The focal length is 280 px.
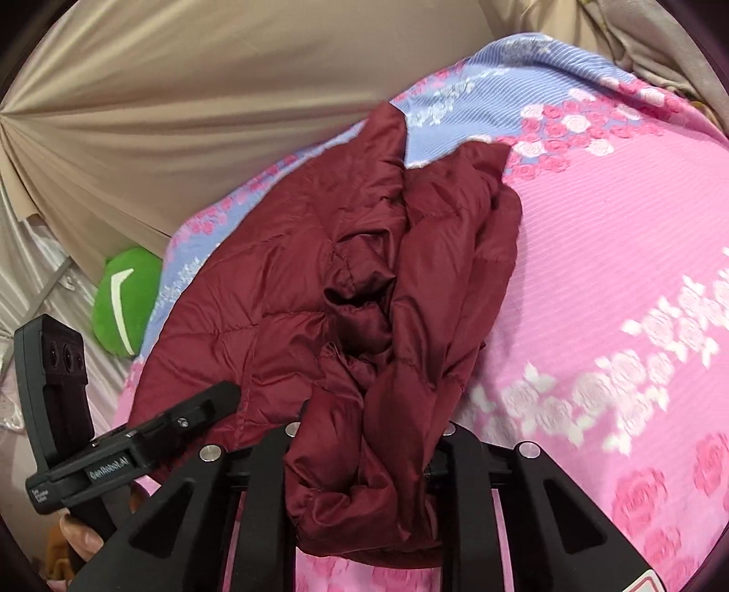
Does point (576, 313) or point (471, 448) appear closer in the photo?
point (471, 448)

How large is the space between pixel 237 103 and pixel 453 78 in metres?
0.409

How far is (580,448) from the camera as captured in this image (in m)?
0.105

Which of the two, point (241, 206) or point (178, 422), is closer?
point (178, 422)

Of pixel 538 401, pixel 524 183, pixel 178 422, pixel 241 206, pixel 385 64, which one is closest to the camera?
pixel 178 422

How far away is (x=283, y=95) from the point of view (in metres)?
0.415

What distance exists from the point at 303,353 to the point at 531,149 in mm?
319

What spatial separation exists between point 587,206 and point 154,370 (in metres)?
0.354

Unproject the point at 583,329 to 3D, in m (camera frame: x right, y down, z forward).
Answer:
(0.142, 0.015, 0.143)

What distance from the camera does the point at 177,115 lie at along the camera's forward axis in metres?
0.387

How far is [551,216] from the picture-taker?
0.198 m

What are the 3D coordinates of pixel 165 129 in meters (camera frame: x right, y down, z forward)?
(-0.421, -0.378, 0.405)

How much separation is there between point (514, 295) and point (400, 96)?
1.592ft

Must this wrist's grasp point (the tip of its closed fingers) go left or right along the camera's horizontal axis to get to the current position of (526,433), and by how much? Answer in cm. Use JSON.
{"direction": "right", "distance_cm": 8.9}

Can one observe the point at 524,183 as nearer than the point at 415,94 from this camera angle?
Yes

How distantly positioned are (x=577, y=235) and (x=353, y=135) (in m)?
0.426

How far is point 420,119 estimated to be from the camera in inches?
15.26

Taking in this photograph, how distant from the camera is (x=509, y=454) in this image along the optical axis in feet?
0.244

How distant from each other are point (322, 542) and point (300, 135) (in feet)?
2.050

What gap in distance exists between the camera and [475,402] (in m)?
0.151

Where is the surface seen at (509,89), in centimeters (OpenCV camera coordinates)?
(21.4, -31.9, 28.2)

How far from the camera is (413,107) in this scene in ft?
1.335

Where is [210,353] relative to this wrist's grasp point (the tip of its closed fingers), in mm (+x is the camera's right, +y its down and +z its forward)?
(-92, -9, 22)

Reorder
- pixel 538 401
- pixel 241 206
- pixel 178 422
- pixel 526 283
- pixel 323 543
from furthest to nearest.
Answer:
1. pixel 241 206
2. pixel 526 283
3. pixel 538 401
4. pixel 178 422
5. pixel 323 543

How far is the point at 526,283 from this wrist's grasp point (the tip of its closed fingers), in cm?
14.2

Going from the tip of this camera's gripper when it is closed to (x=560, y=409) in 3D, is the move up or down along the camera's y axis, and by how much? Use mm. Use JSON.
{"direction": "down", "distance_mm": 22}

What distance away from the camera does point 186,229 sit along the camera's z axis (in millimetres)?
631
